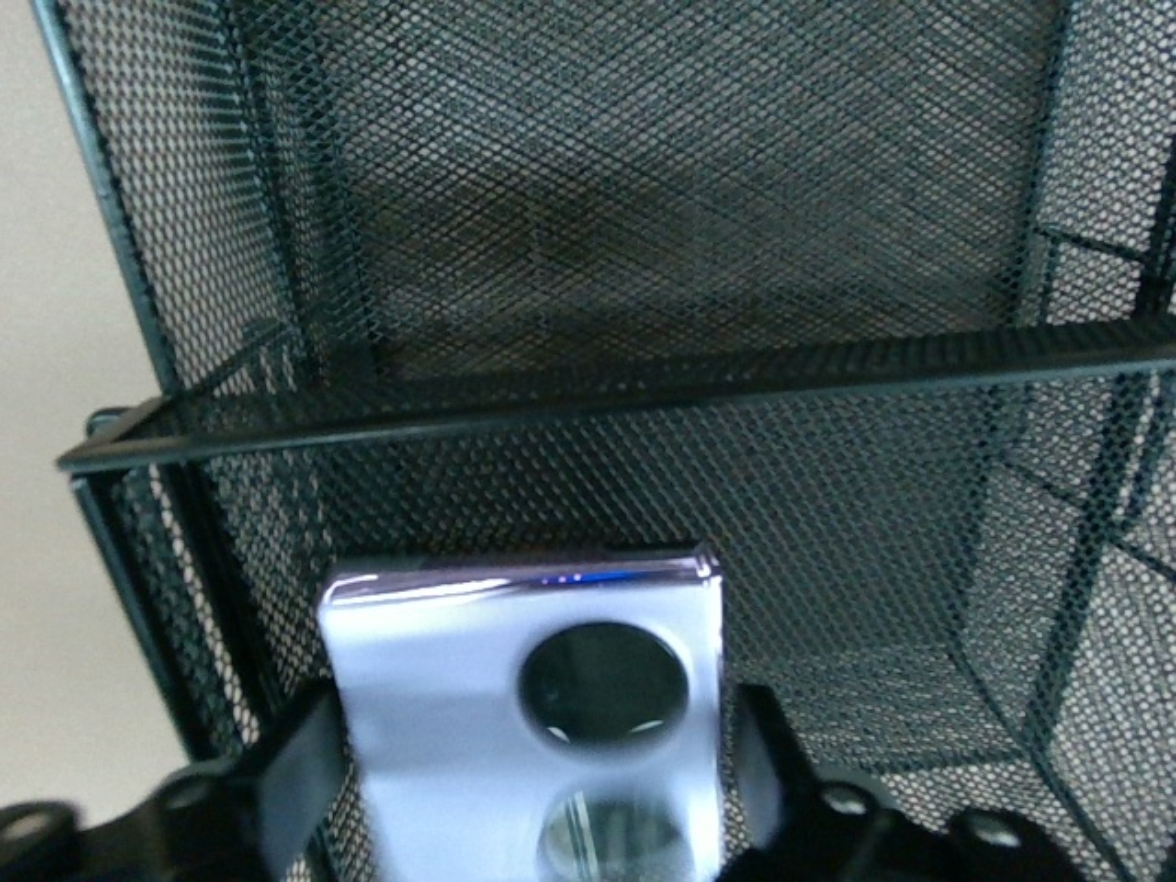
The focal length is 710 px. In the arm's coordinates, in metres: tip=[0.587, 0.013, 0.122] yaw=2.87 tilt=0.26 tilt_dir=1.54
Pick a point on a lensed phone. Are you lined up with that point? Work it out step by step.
Lensed phone: at (524, 737)
Spot straight below the gripper: (545, 702)
Offset right in the picture ~ -0.003 m
Offset up in the picture ~ 0.013 m (measured parallel to the ground, though from here the point appears below the landing spot)
Picture right, in the arm's axes = (cos(yaw), sin(yaw)) = (cos(2.87), sin(2.87)) = (-0.963, 0.268)
Picture up, in the arm's axes = (-sin(yaw), cos(yaw)) = (-0.268, -0.963)
Move = offset right * picture right + offset up * picture up = -0.003 * (-0.963, 0.268) + 0.013 * (-0.268, -0.963) = (-0.001, -0.013) m
New position = tip + move = (0.587, 0.013) + (-0.001, -0.013) = (0.586, 0.000) m
Length of the move = sqrt((-0.001)**2 + (-0.013)**2) = 0.013 m
Lined up (within 0.02 m)? 0.013 < 0.02, so yes
